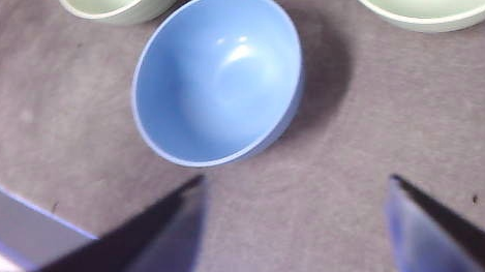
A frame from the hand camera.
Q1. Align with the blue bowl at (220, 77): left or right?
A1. left

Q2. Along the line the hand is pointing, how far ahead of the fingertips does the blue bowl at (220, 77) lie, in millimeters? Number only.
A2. 263

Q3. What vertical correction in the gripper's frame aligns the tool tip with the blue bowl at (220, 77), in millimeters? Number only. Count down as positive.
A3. 56

